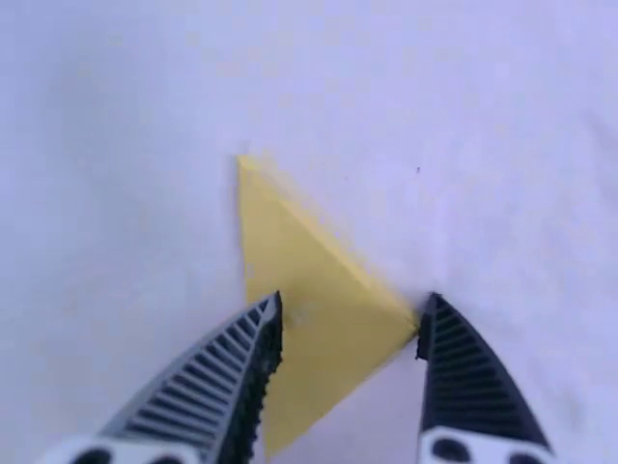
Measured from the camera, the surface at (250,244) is 0.13 m away.
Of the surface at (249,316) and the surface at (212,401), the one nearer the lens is the surface at (212,401).
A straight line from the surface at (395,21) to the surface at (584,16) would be 0.04 m long.
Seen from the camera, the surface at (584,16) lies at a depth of 0.09 m.
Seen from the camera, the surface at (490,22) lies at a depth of 0.10 m.
